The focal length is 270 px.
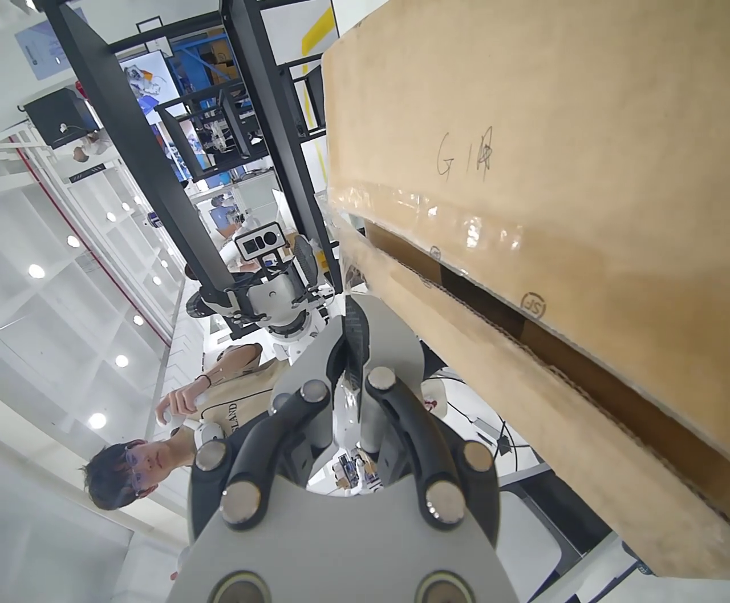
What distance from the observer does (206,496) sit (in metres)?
0.07

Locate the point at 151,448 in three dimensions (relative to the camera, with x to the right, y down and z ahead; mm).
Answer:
(-634, 435, 840)

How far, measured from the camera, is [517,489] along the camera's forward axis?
0.63 m

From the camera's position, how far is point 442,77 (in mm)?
119

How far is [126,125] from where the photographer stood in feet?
1.76

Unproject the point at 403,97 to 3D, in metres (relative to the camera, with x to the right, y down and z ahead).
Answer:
(0.025, -0.114, 0.144)

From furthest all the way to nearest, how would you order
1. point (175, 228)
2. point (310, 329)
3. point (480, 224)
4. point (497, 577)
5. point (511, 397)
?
point (175, 228) > point (310, 329) > point (511, 397) > point (480, 224) > point (497, 577)

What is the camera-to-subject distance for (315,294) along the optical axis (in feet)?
1.10

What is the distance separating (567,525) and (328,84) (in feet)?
3.42

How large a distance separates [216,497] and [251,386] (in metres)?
0.91

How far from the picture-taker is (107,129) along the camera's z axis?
1.606ft

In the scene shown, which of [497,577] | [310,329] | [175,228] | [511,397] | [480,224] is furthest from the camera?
[175,228]

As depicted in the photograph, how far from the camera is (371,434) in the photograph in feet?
0.30

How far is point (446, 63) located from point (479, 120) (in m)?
0.03

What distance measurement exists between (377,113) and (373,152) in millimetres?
23

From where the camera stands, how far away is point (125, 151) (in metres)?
0.52

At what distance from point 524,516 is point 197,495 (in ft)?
2.18

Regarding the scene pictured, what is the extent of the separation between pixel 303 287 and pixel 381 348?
0.773 feet

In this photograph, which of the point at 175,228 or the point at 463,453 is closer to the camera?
the point at 463,453

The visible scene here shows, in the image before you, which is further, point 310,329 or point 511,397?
point 310,329

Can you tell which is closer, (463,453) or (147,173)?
(463,453)

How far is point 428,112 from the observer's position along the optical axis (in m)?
0.13

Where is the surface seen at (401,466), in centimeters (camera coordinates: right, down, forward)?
(1.2, 4.4, 7.6)
